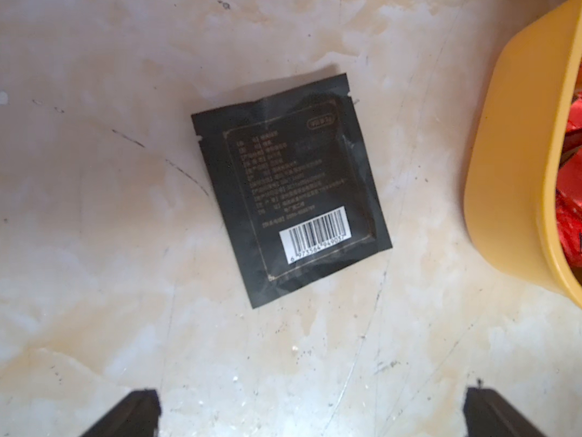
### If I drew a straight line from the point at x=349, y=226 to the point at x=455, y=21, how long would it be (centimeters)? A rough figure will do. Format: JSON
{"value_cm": 13}

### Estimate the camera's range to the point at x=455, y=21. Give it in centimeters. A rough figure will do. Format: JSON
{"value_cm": 20}

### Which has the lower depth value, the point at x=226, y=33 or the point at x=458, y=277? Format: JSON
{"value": "point at x=226, y=33"}

